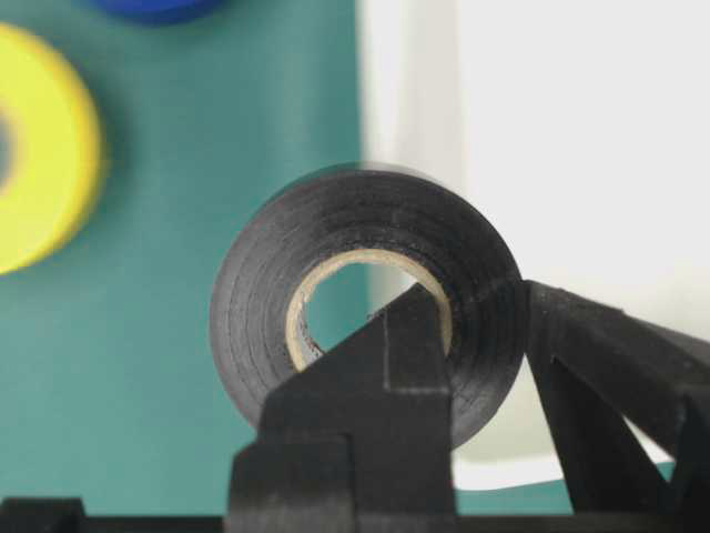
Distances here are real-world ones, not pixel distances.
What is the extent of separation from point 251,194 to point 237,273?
97 mm

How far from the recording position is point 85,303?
237 millimetres

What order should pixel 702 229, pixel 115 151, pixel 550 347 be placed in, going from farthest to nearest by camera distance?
pixel 702 229 > pixel 115 151 > pixel 550 347

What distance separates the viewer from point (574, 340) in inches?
5.14

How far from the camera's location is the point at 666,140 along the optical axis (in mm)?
260

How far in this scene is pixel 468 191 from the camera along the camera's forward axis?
0.821 feet

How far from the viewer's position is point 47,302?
0.235 metres

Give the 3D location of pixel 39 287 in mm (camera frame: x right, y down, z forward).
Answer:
(-101, 3, 235)

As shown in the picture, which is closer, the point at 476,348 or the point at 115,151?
the point at 476,348

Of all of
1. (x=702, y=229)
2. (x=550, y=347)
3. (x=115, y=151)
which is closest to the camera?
(x=550, y=347)

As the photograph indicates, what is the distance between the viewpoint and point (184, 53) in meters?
0.236

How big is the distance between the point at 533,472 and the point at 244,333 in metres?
0.112

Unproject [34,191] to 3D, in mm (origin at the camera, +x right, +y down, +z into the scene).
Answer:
(-94, -25, 214)

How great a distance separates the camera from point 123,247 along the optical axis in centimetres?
23.7

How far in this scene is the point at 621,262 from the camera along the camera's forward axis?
26.0 cm

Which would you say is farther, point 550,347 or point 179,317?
point 179,317

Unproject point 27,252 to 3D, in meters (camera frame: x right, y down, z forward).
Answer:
(-0.097, -0.007, 0.215)

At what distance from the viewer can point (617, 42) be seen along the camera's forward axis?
0.254 m

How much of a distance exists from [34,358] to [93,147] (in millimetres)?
73

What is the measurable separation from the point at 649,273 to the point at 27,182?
212 millimetres

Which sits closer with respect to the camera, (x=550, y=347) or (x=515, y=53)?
(x=550, y=347)

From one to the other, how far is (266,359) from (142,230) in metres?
0.105

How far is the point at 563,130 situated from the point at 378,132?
0.083m
